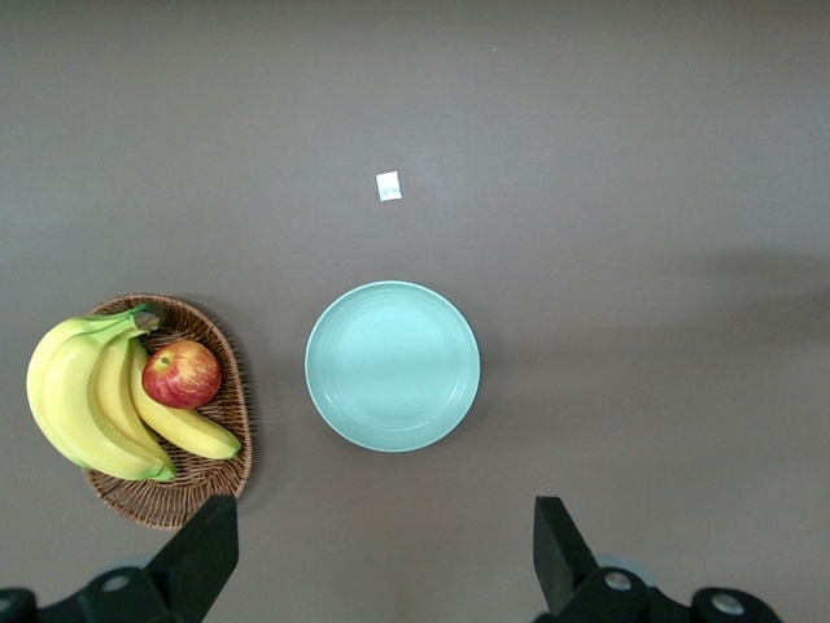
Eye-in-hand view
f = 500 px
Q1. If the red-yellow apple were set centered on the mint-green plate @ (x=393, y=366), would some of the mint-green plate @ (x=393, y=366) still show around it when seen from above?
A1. Yes.

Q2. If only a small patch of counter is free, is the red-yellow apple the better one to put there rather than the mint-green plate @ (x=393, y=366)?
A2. Yes.

